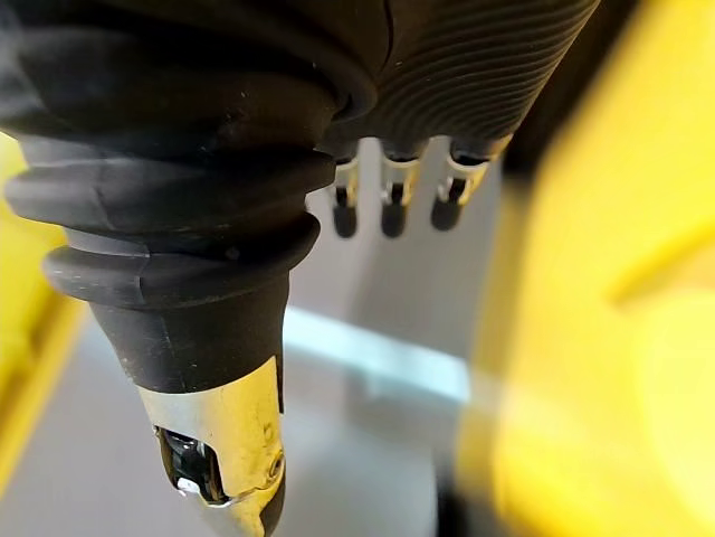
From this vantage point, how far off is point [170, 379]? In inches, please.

3.0 inches

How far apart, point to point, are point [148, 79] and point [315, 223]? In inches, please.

1.6 inches

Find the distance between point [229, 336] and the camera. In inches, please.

2.9 inches

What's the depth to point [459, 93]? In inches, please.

3.2 inches

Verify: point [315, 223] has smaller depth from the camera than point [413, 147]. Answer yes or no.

yes

